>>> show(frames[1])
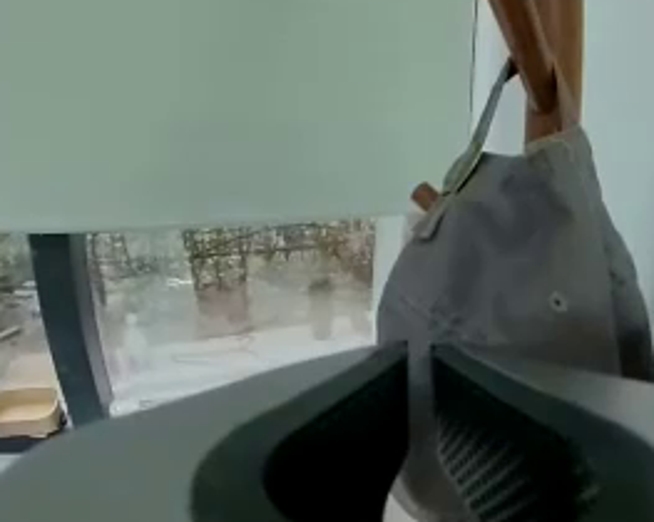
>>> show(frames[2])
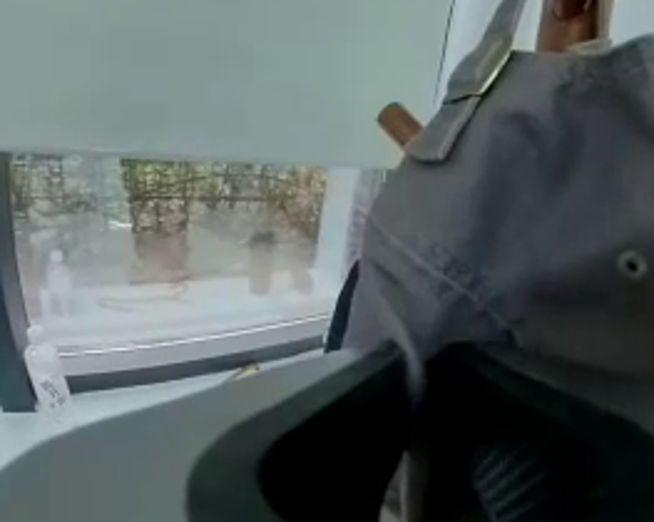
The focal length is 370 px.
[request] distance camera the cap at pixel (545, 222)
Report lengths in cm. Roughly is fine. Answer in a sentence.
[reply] The cap at pixel (545, 222) sits about 9 centimetres away.
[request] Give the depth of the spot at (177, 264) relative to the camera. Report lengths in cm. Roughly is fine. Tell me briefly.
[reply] Around 111 centimetres.
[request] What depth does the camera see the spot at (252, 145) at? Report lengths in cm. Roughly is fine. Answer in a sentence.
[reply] I'd say 69 centimetres.
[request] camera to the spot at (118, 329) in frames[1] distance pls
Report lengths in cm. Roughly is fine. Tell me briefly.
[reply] Close to 103 centimetres.
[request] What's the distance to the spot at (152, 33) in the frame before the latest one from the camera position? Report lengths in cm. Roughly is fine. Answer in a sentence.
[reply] Its depth is about 57 centimetres.
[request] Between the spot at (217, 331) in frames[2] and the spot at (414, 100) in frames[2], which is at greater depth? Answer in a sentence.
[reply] The spot at (217, 331) in frames[2] is deeper.
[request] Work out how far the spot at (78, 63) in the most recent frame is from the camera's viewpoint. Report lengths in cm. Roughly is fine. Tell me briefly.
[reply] Roughly 50 centimetres from the viewpoint.
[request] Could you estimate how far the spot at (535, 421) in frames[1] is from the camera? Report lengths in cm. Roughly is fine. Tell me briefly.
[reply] Estimated at 7 centimetres.
